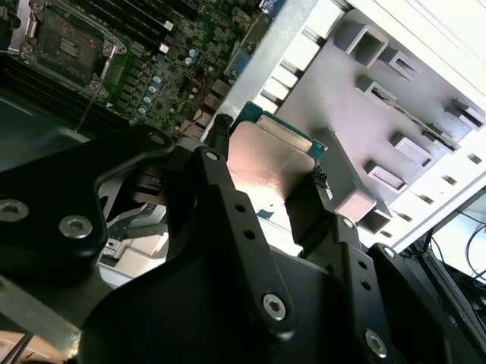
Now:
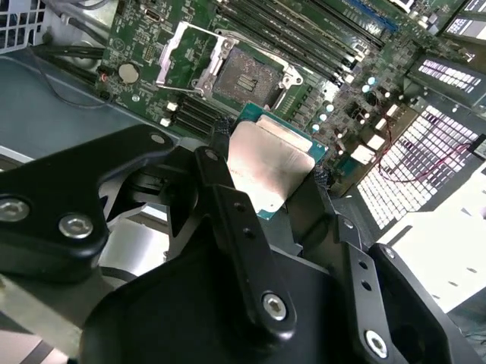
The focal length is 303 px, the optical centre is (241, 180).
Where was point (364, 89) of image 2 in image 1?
[187, 62]
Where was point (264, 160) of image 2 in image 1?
moved
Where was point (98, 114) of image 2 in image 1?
out of view
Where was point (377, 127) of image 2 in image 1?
[205, 102]
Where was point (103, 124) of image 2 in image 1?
out of view
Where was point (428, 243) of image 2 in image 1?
hidden
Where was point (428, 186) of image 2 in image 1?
hidden
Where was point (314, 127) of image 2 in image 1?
[144, 99]
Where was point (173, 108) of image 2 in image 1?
out of view
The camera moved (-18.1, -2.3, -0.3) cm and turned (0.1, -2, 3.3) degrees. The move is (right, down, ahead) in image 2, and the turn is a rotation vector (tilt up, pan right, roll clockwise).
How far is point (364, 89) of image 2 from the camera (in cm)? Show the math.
Same point in image 1: (187, 62)
Lens distortion: small
Without the rotation = (187, 62) rotated by (-0.1, 2, -3.3) degrees = (191, 66)
Shift in x = 191 - 364 = -173 px
Pixels from centre = 191 - 241 = -50 px
Depth = (focal length * move right - pixels from centre * move ahead) / shift = (303 * (-18.1) - (-50) * (-0.3)) / (-173) = (-5484.3 - 15) / (-173) = -5499.3 / (-173) = 31.8 cm
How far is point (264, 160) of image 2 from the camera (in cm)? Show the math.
Same point in image 1: it moved, so can't triangulate
Depth by eye ~ 14.3 cm
